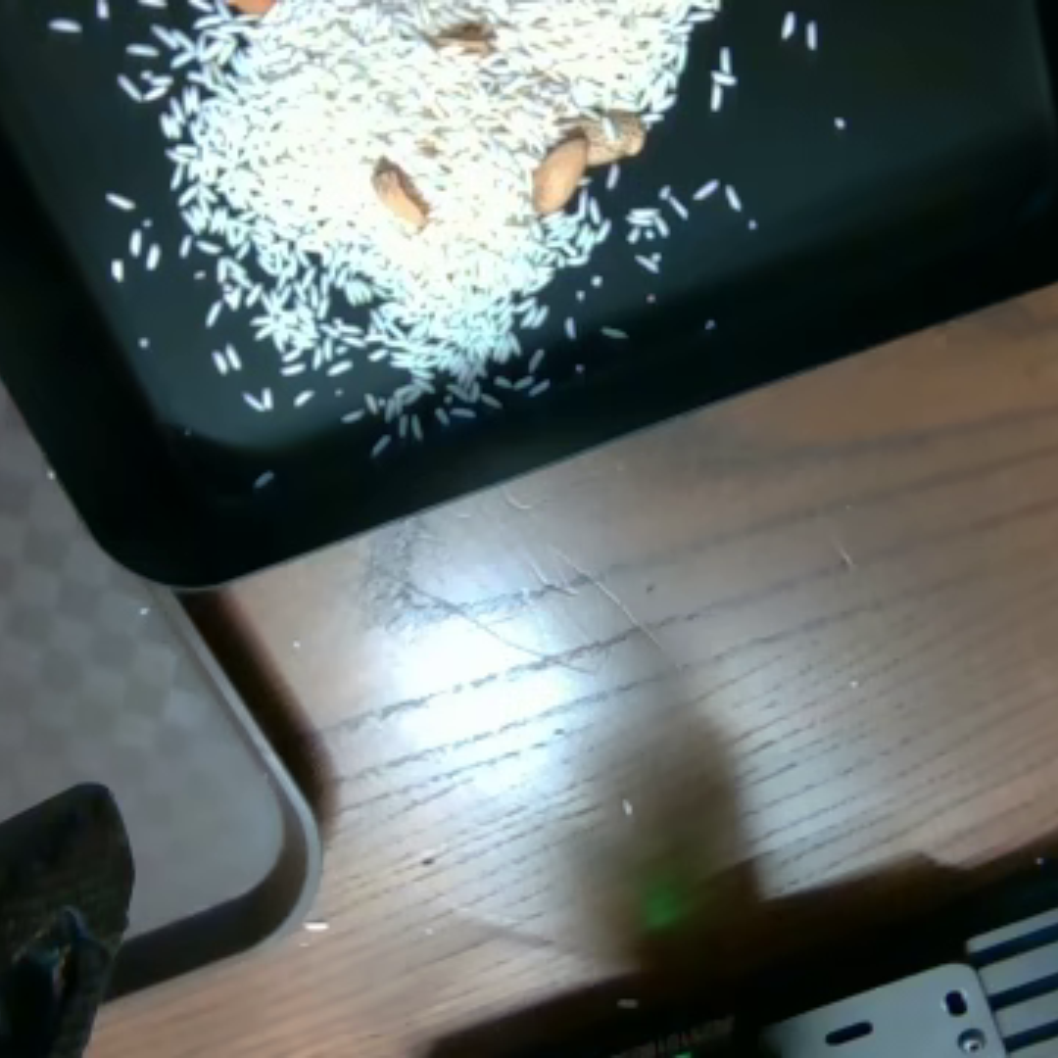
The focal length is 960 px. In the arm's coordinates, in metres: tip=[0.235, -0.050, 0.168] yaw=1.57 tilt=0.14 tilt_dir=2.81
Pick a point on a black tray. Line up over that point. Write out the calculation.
Black tray: pixel (1000, 174)
Where the gripper would land: (558, 458)
Error right in the picture ≈ 0.115 m
Error up in the picture ≈ 0.077 m
Picture right, in the arm's axes = (cos(yaw), sin(yaw)) = (cos(1.57), sin(1.57)) = (0.001, 1.000)
Picture up, in the arm's axes = (-sin(yaw), cos(yaw)) = (-1.000, 0.001)
Move = error right × picture right + error up × picture up = 0.115 × (0.001, 1.000) + 0.077 × (-1.000, 0.001) = (-0.077, 0.115) m
Goal = tip + move = (0.235, -0.050) + (-0.077, 0.115) = (0.158, 0.065) m
Distance to move = √((-0.077)² + 0.115²) = 0.138 m
Lined up to begin with (within 0.02 m)? 0.138 ≥ 0.02, so no
